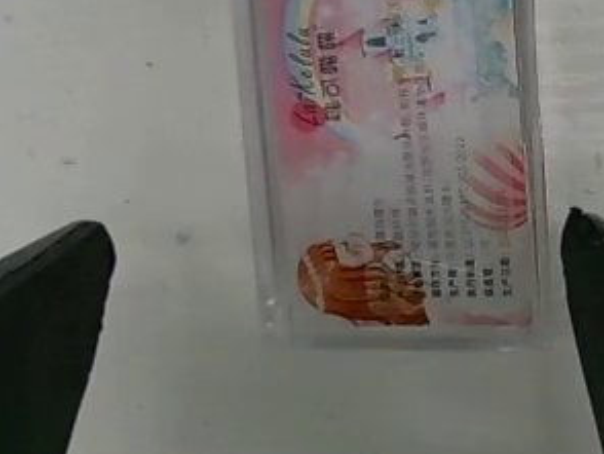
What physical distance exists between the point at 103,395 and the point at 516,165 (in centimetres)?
12.1

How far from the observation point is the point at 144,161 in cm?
19.5

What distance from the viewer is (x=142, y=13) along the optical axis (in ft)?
0.612

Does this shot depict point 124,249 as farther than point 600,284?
Yes

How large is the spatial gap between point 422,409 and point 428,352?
1.4cm

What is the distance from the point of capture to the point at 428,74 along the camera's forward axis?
0.156 meters

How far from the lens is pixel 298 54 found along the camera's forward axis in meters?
0.163

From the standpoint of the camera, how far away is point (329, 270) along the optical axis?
173 mm

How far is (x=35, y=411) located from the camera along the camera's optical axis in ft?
0.400

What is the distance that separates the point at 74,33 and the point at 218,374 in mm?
89

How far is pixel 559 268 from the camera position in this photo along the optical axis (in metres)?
0.172

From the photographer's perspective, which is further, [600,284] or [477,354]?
[477,354]

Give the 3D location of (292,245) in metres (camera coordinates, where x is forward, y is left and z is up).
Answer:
(0.175, 0.002, -0.004)

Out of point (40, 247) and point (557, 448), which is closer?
point (40, 247)

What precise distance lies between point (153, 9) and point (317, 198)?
0.060 m

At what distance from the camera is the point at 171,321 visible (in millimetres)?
203

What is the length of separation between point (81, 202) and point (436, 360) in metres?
0.093

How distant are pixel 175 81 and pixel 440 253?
7.3 cm

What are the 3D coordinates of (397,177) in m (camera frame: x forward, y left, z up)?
(0.164, -0.019, 0.010)

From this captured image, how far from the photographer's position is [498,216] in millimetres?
160

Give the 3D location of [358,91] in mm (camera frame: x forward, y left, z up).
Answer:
(161, -11, 27)
